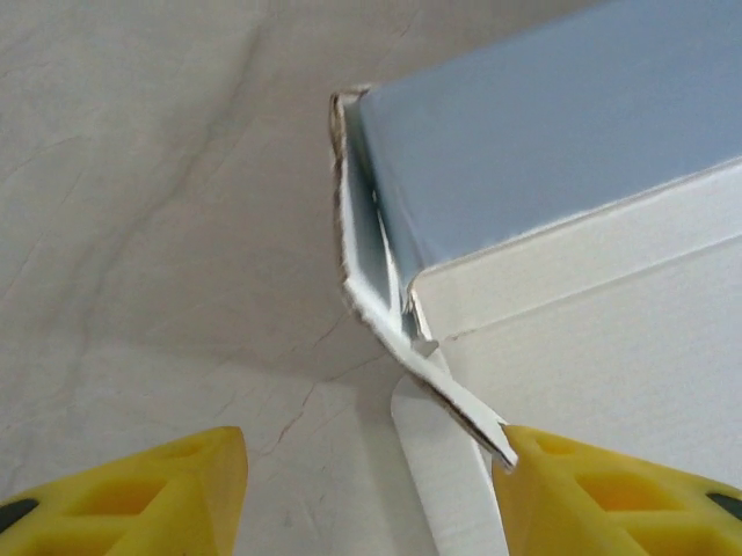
Input: what's the side-to-side gap from the fingers to the box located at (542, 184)
Report lengths in mm. Leave out the unit. Count right as positive.
Output: +25
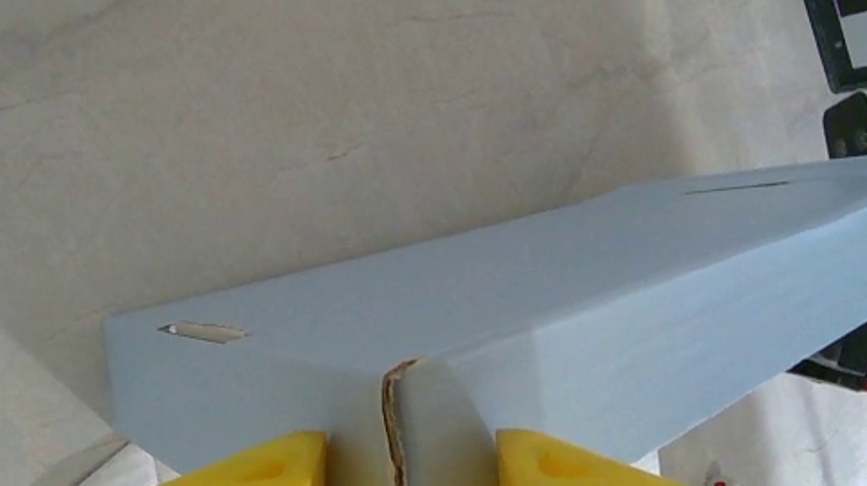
Input: what's the side-to-side gap from the fingers to the paper box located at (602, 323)
Report lengths in mm. Leave out the unit. Count right as positive.
Output: +30
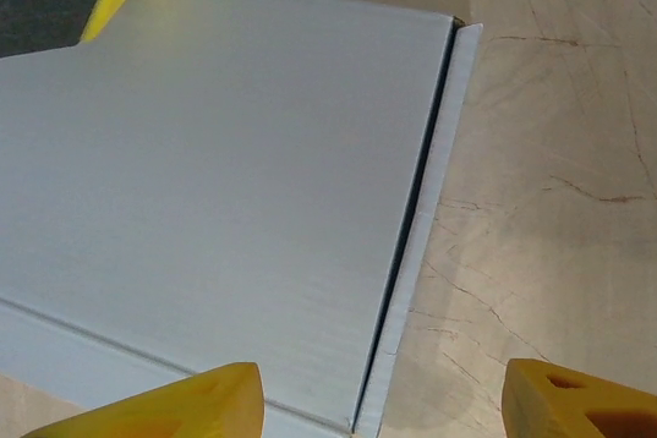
Input: what's the side-to-side gap from the fingers to the box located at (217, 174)
Report lengths in mm. Leave out the unit. Count right as positive.
Output: -53
